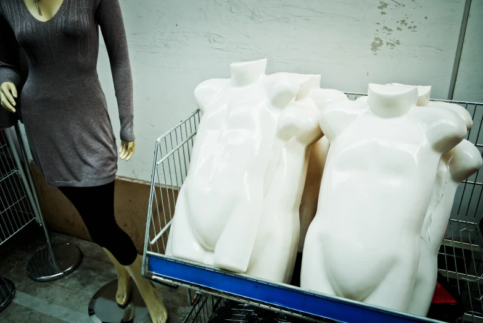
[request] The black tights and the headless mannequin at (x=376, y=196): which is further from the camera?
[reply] black tights
